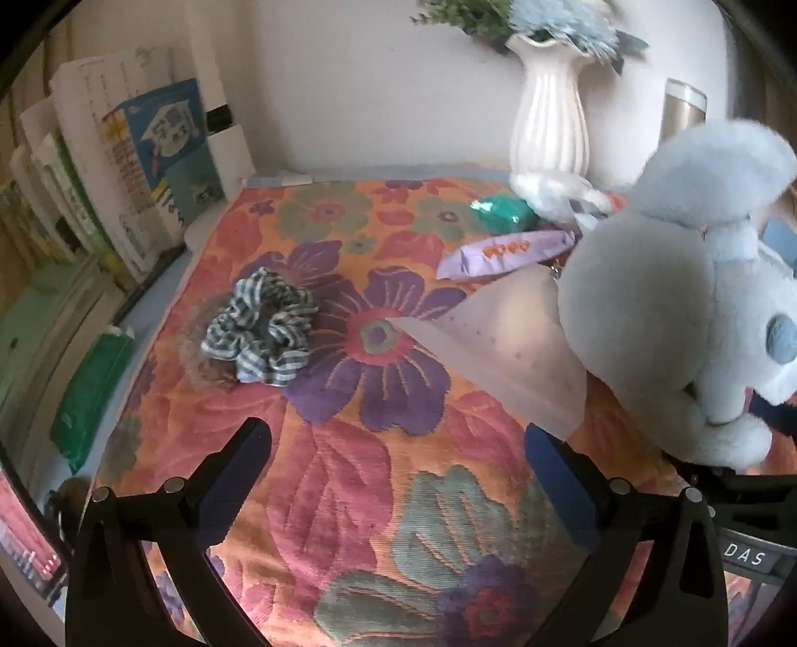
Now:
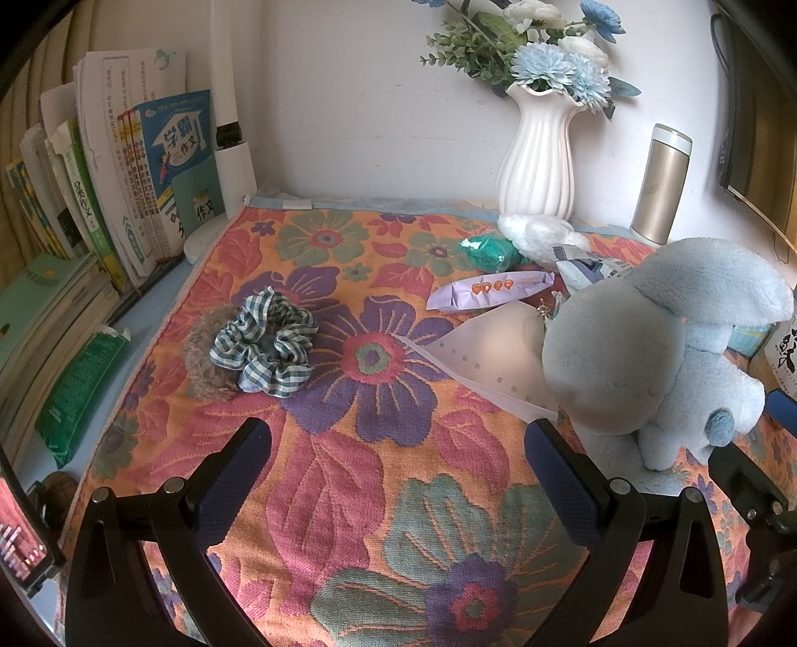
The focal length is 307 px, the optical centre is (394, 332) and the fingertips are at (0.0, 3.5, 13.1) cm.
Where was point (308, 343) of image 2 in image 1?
[306, 325]
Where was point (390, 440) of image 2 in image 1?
[398, 428]
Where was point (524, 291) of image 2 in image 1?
[542, 253]
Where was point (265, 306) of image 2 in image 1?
[257, 289]
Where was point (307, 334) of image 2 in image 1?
[306, 315]
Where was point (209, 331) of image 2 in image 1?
[201, 321]
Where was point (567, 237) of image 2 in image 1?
[585, 195]
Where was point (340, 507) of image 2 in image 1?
[344, 506]
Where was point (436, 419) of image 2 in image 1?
[450, 403]
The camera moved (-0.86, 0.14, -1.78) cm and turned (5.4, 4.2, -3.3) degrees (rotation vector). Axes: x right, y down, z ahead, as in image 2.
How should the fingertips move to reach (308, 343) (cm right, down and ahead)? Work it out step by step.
Match in image 1: (306, 325)
Lens distortion: small
With the camera's turn undone = (306, 325) rotated by (-5.4, -4.2, 3.3) degrees = (281, 348)
Disparity in x = 281 - 308 = -27 px
Pixels from centre = 281 - 394 = -113 px
Depth = (focal length × move right - pixels from centre × move ahead) / disparity = (307 × (-0.86) - (-113) × (-1.78)) / (-27) = (-264.02 - 201.14) / (-27) = -465.16 / (-27) = 17.2 cm
Right of the camera ≈ -5.0 cm
Down from the camera ≈ 0.6 cm
From the fingertips = (right, down, depth) - fingertips = (-5.0, 0.6, 17.2) - (0.0, 3.5, 13.1) = (-5.0, -2.9, 4.1) cm
Between the fingers? no
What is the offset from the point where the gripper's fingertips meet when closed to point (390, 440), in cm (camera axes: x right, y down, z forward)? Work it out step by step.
Match in image 1: (398, 428)
Lens distortion: small
With the camera's turn undone = (398, 428) rotated by (-5.4, -4.2, 3.3) degrees = (369, 461)
Disparity in x = 369 - 390 = -21 px
Pixels from centre = 369 - 394 = -25 px
Depth = (focal length × move right - pixels from centre × move ahead) / disparity = (307 × (-0.86) - (-25) × (-1.78)) / (-21) = (-264.02 - 44.5) / (-21) = -308.52 / (-21) = 14.7 cm
Right of the camera ≈ -0.2 cm
Down from the camera ≈ 5.4 cm
From the fingertips = (right, down, depth) - fingertips = (-0.2, 5.4, 14.7) - (0.0, 3.5, 13.1) = (-0.2, 1.9, 1.6) cm
Between the fingers? no
